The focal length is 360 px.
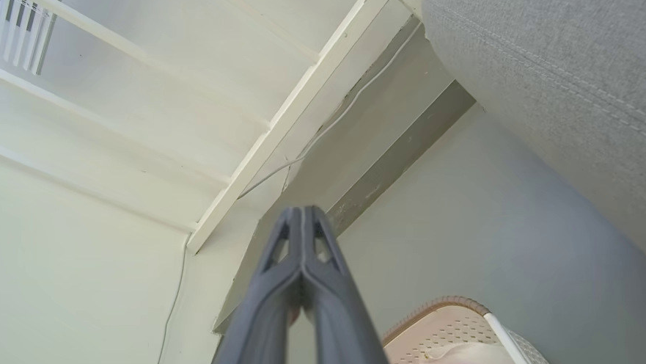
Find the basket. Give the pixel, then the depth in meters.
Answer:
[450,324], 0.443 meters

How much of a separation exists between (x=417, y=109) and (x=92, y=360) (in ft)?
3.279

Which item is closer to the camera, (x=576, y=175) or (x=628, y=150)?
(x=628, y=150)

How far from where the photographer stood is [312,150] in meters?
1.037

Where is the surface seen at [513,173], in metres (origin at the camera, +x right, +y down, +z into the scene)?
(0.296, -0.013, 0.584)

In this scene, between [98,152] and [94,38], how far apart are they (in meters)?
0.286

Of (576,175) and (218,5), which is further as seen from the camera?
(218,5)

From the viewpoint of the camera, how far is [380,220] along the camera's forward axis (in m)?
0.779

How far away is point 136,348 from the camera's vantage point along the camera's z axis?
92.4cm

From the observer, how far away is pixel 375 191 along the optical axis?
2.648 ft

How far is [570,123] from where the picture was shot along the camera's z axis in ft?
0.745

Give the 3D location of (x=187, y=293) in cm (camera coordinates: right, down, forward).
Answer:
(-39.4, 32.5, 100.7)

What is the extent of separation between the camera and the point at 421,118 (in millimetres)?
716

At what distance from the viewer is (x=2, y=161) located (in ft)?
2.539

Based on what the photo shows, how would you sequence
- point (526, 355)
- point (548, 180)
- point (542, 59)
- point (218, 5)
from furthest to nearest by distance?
point (218, 5), point (548, 180), point (526, 355), point (542, 59)

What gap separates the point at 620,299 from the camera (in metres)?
0.408

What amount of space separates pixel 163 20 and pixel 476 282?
794mm

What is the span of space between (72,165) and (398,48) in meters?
0.871
